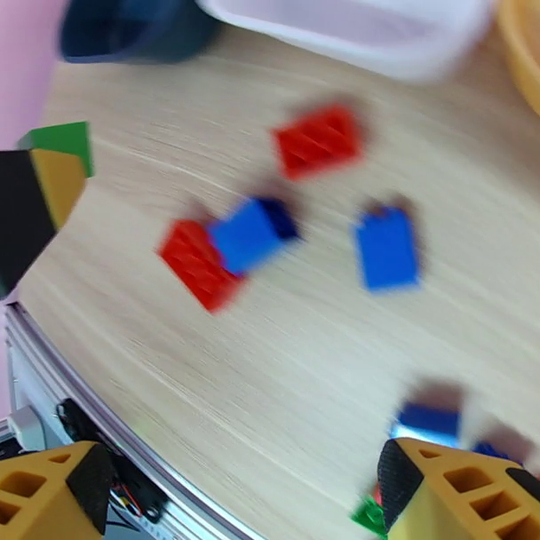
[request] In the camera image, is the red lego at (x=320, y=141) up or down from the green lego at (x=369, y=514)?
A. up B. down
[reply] A. up
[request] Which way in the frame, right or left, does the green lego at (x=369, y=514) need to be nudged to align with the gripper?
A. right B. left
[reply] B. left
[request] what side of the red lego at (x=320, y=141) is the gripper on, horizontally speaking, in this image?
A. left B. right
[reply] A. left
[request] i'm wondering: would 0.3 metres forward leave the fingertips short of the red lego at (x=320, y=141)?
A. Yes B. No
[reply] B. No
